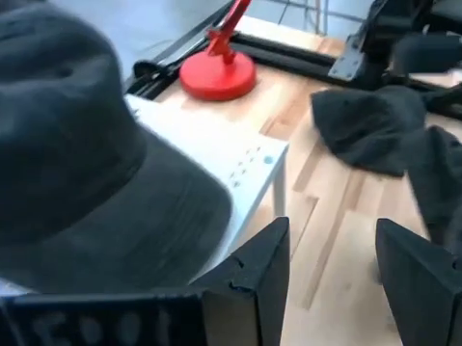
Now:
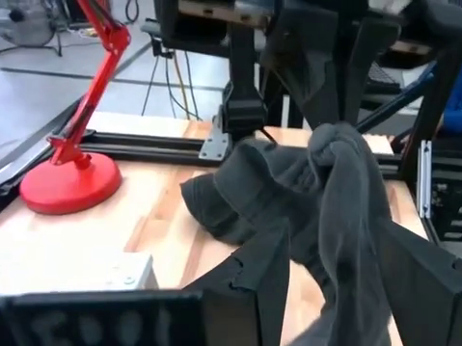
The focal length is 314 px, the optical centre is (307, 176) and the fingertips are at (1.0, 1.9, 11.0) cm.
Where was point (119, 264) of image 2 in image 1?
[261, 145]
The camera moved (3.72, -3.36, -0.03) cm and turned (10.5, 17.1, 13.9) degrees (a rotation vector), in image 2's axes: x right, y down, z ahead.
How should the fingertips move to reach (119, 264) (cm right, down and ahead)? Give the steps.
Match in image 1: (261, 145)
Lens distortion: small, but the point shifts too little to triangulate reliably
Depth ≈ 28.5 cm
Right of the camera ≈ -17.3 cm
Down from the camera ≈ 8.1 cm
Offset = (right, down, depth) − fingertips = (-17.3, 8.1, 28.5) − (1.0, 1.9, 11.0) = (-18.3, 6.2, 17.5) cm
Between the fingers? no
